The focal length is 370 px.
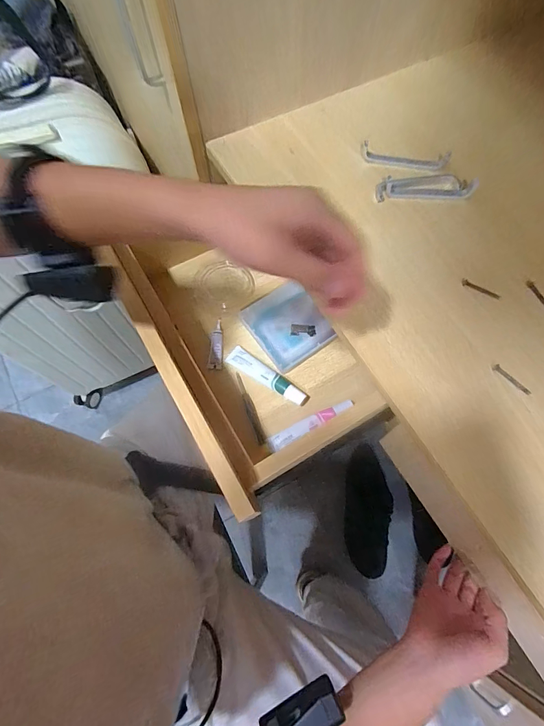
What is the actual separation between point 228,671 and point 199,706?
0.143 feet

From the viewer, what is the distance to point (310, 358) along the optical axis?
502mm

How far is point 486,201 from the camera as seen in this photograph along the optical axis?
1.366ft

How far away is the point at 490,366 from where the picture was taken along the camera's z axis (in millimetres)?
339

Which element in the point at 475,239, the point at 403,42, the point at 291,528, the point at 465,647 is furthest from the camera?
the point at 291,528

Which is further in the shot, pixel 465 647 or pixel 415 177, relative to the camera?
pixel 415 177

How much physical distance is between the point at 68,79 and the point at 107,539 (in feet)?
2.42

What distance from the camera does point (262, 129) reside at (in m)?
0.47

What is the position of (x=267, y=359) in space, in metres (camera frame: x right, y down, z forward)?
(-0.005, -0.003, 0.505)

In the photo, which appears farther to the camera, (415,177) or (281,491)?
(281,491)

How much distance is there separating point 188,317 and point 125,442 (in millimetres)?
206

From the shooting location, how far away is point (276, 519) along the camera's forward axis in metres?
0.94

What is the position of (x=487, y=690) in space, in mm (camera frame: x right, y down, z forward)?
(367, 556, 575)

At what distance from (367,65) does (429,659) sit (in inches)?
26.88

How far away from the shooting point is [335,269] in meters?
0.26

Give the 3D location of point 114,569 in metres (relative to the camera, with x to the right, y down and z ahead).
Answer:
(-0.119, 0.158, 0.283)

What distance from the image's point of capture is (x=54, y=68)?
26.08 inches

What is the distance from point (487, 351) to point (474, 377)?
1.24 inches

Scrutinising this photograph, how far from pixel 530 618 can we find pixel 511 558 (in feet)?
0.42

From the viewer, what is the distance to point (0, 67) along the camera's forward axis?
0.60 meters

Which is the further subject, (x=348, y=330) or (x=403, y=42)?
(x=403, y=42)

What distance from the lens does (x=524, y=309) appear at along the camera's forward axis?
36.1 cm

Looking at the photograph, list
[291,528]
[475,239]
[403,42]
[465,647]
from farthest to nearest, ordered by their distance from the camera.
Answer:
[291,528] → [403,42] → [475,239] → [465,647]
